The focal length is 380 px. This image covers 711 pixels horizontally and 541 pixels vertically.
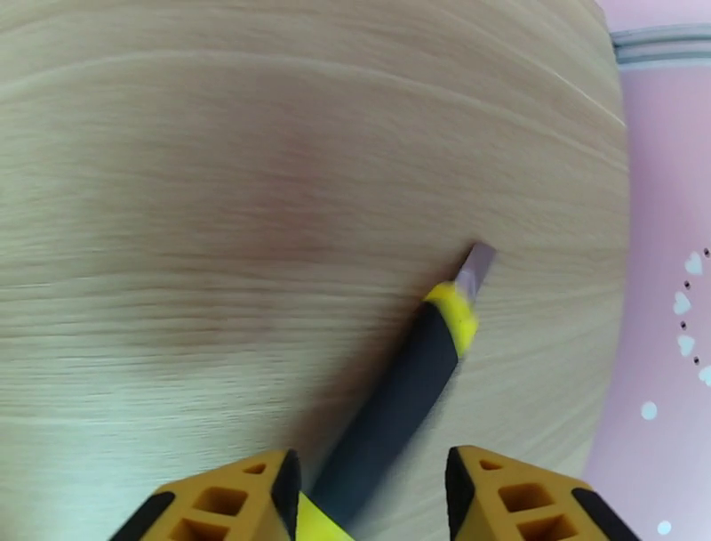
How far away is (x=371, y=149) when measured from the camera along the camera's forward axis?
0.137 metres

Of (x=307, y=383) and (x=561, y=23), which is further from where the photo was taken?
(x=561, y=23)

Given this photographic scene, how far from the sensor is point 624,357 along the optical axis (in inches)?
13.97

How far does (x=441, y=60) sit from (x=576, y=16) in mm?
206

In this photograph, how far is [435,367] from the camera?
15.1 centimetres

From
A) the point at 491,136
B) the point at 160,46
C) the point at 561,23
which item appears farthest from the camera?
the point at 561,23

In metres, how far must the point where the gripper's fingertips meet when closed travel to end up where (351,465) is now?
0.052

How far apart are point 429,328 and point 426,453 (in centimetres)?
7.3

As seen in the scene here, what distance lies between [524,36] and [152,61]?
20.8 cm

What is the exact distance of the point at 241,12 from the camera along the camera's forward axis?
102mm

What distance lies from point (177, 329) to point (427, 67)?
0.481ft

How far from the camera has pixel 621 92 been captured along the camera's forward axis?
0.266 m

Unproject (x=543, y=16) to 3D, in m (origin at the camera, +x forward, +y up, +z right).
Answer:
(0.190, 0.188, 0.127)

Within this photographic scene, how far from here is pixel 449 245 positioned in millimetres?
163

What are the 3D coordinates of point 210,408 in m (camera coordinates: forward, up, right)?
(0.118, -0.046, -0.056)

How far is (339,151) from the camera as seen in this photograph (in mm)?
131

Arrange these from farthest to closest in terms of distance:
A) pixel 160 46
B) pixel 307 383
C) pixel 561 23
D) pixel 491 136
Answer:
pixel 561 23, pixel 491 136, pixel 307 383, pixel 160 46

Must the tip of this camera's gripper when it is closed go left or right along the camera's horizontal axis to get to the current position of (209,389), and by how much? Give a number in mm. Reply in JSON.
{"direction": "left", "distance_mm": 57}

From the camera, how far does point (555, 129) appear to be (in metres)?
0.200

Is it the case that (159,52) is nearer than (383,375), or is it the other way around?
(159,52)

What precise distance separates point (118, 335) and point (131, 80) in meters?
0.084

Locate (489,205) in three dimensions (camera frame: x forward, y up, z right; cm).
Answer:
(17.4, 3.5, 6.0)

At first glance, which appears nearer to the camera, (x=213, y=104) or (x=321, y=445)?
(x=213, y=104)

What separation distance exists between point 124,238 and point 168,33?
72mm

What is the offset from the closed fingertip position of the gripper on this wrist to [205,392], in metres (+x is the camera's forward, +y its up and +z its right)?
(0.027, 0.009, -0.058)

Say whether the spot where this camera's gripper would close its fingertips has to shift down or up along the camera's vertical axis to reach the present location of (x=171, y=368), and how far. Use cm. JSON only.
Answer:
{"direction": "up", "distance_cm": 1.9}

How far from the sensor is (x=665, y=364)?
11.99 inches
